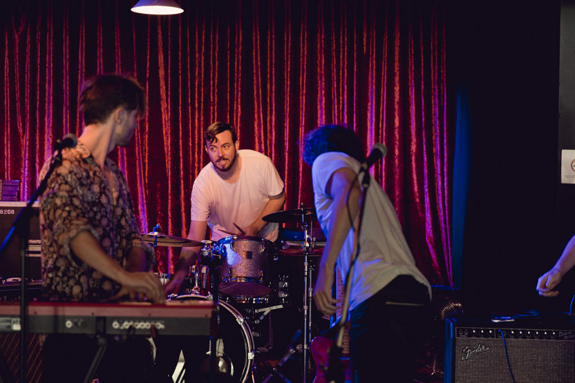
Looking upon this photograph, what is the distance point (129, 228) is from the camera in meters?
2.39

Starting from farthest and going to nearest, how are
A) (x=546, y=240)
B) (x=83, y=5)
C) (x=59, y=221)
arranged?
(x=83, y=5) → (x=546, y=240) → (x=59, y=221)

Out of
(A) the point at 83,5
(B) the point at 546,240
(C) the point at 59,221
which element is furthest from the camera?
(A) the point at 83,5

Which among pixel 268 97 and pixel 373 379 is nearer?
pixel 373 379

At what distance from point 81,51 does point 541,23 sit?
171 inches

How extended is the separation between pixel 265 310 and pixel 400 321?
2749 millimetres

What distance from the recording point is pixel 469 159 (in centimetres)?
559

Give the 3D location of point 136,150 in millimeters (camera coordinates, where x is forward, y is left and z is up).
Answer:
(6363, 1539, 416)

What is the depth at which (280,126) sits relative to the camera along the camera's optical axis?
21.0ft

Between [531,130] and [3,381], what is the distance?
4.26 meters

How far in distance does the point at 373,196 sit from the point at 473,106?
339 cm

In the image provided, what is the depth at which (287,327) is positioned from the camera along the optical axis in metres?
5.23

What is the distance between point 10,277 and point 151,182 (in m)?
1.94

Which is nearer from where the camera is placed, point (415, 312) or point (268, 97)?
point (415, 312)

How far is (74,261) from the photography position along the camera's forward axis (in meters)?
2.09

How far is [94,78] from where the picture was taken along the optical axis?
2.35 m

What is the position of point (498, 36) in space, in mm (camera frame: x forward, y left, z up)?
(5250, -1775, 1302)

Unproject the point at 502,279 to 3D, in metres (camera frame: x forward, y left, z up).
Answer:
(5.19, -1.79, -0.73)

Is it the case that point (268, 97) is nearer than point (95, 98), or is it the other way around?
point (95, 98)

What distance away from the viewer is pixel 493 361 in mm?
3623

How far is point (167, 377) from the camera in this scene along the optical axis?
452 centimetres

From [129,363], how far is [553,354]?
8.27ft

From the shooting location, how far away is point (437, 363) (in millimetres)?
4875
